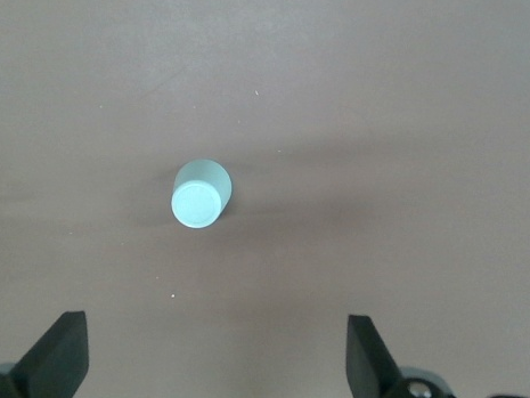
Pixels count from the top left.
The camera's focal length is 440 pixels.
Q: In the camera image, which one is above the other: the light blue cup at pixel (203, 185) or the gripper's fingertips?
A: the light blue cup at pixel (203, 185)
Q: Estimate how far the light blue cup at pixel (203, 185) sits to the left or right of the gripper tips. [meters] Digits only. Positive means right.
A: -0.038
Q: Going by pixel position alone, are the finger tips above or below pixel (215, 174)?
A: below
